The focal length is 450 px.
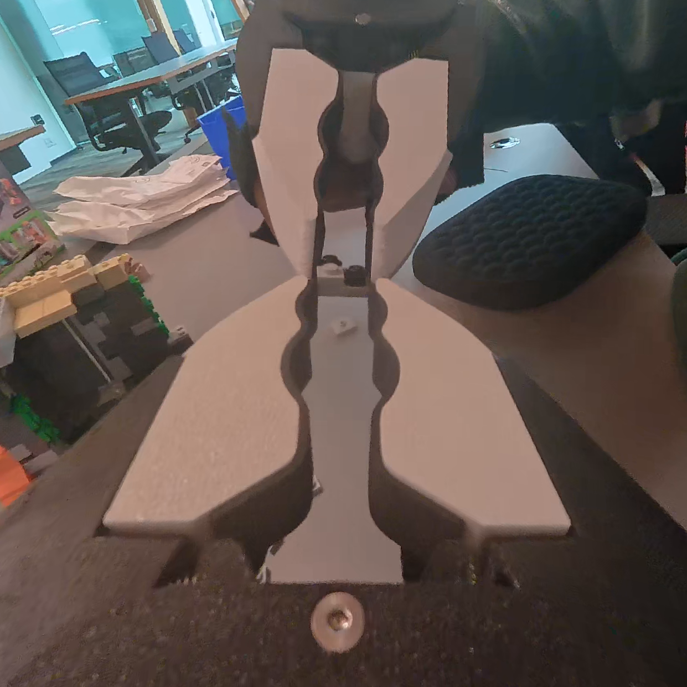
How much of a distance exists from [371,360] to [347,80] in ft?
0.550

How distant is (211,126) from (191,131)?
465.8cm

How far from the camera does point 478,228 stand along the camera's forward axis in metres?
0.353

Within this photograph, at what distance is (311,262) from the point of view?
0.144m

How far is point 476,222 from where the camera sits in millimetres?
360

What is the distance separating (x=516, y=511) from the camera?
6.7 centimetres

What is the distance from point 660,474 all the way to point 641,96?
0.290m

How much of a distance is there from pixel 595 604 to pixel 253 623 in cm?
4.1

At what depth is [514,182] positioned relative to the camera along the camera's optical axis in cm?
39.9

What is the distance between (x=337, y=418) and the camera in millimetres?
264

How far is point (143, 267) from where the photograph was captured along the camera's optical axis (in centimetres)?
47.5

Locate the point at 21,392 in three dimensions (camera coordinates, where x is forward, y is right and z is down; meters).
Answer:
(0.264, -0.188, 0.027)

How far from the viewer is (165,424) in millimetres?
79

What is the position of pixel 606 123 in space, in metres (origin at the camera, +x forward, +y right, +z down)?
(0.908, 0.554, -0.468)

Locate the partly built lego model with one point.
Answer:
[56, 330]
